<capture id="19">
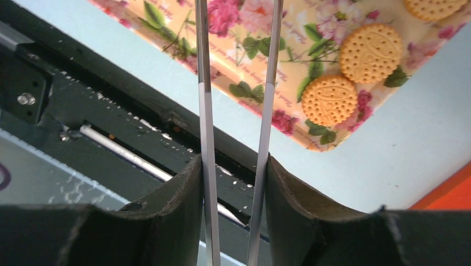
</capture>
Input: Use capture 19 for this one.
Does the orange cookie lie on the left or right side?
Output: Right
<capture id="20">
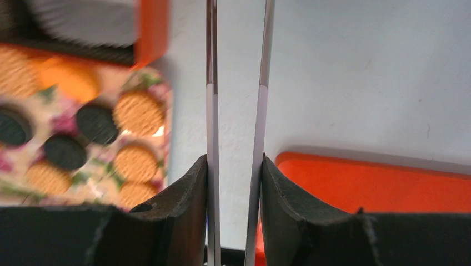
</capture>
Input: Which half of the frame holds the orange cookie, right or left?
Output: Left
